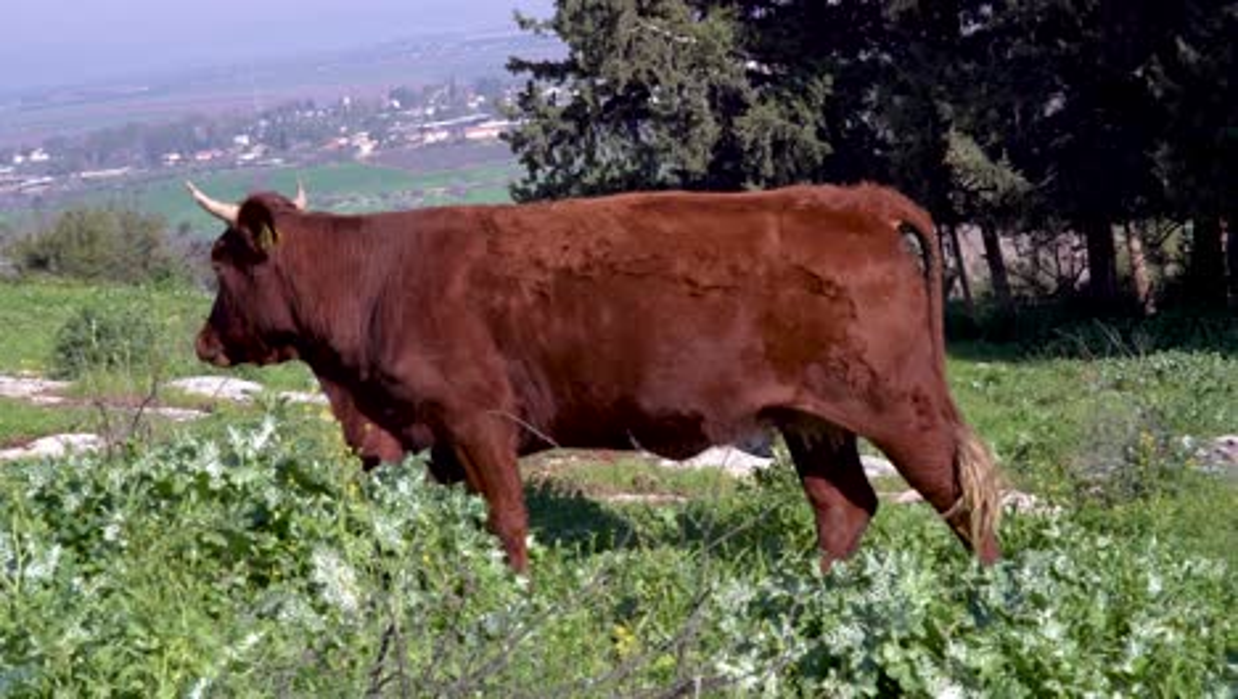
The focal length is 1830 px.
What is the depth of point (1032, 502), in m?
10.961
